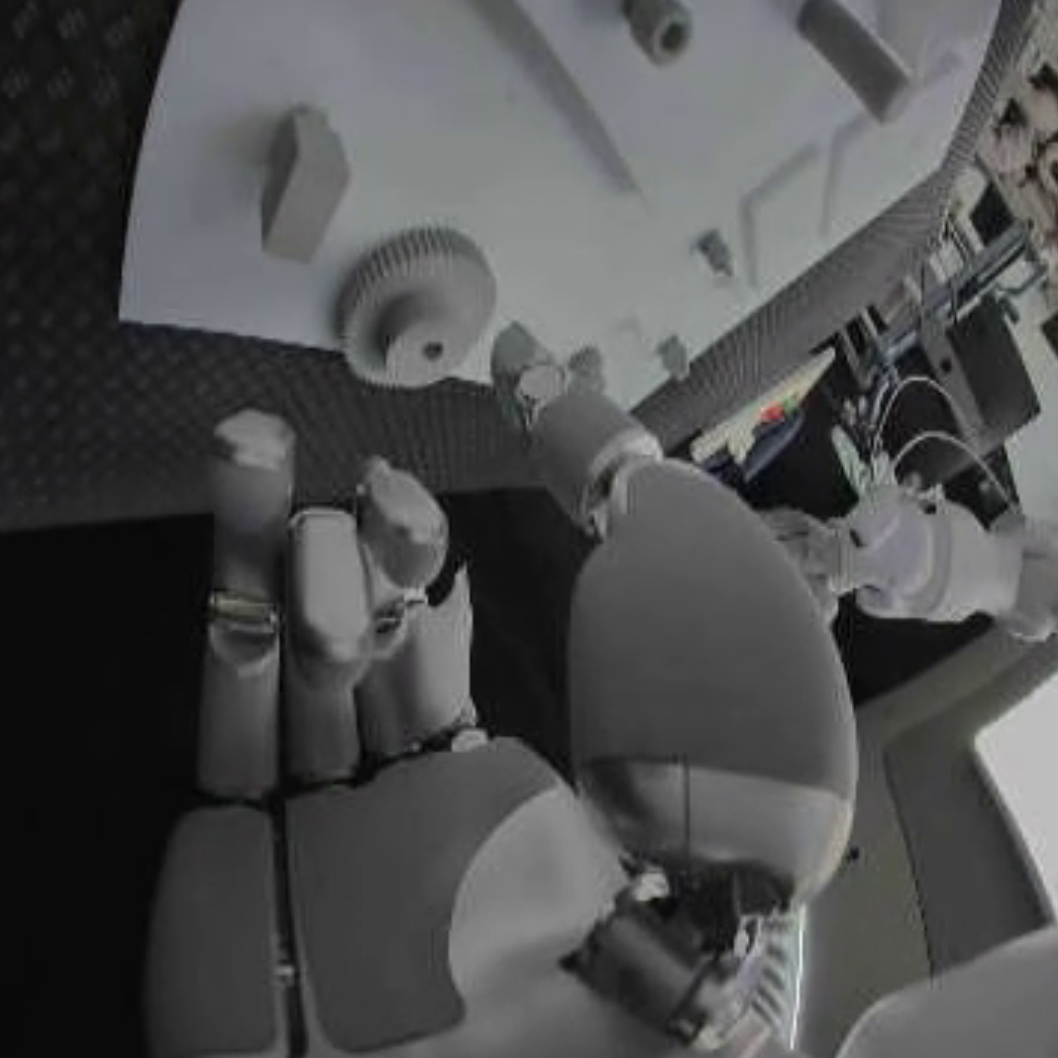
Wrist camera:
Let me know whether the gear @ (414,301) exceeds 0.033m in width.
Yes

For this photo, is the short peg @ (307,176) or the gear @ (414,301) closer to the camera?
short peg

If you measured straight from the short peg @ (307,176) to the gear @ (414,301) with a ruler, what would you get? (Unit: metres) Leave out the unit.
0.060

